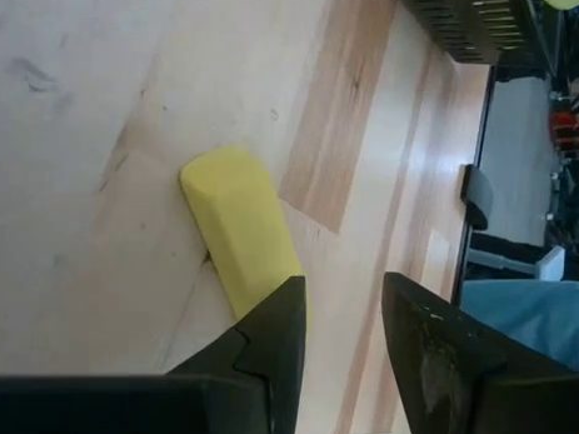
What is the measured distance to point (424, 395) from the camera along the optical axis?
0.076m

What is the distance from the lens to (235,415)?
0.040 m

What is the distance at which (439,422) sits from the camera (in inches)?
2.76

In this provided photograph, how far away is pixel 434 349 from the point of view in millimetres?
71

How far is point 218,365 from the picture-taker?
6.0 cm

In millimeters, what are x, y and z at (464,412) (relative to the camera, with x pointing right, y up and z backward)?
(27, -30, -61)

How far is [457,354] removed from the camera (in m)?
0.063

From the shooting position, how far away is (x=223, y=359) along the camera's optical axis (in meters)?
0.062

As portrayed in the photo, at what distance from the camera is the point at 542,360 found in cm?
6.0

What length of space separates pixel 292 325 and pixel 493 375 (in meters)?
0.035

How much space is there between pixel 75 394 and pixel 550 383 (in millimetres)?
48

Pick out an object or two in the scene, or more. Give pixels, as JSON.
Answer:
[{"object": "loose yellow block", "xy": [243, 229]}]

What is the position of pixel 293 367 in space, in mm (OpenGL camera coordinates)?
(1, -29, -78)
